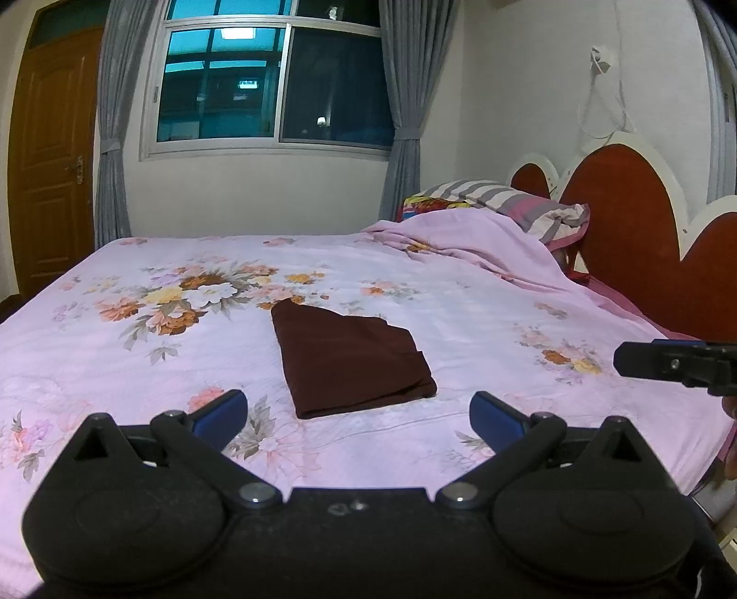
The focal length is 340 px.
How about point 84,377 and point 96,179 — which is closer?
point 84,377

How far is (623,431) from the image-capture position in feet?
0.23

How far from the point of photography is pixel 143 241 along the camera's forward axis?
3.767 ft

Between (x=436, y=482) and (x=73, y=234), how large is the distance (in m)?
2.34

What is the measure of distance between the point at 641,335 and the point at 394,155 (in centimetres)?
172.0

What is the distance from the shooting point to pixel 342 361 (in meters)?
0.51

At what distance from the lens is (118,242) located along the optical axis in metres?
1.10

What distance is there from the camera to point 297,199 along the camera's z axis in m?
1.98

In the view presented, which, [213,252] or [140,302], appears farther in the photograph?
[213,252]

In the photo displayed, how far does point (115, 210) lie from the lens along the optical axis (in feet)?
4.98

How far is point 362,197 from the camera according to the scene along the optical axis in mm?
2098

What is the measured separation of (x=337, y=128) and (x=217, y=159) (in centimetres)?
76.3

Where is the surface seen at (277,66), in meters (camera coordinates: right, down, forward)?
(-0.517, -1.528, 1.665)

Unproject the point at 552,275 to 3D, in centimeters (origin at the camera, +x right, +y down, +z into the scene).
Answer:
(62.3, -12.5, 99.0)

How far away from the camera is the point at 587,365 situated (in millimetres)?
567

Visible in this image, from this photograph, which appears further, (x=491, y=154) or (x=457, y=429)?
(x=491, y=154)

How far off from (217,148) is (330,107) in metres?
0.73
